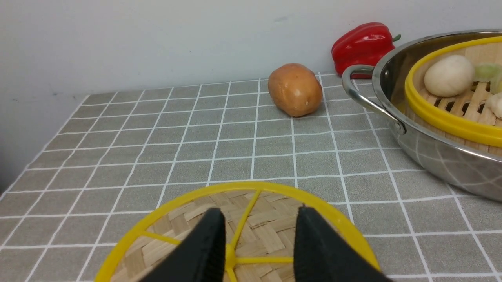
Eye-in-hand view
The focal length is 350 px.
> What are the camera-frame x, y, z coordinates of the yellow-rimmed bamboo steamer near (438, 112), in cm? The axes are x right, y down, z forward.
(15.8, -2.8, 30.3)
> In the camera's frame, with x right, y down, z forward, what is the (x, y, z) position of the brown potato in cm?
(5.2, -6.7, 42.6)
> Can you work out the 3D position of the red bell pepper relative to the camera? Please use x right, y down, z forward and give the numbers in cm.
(14.8, -13.3, 48.1)
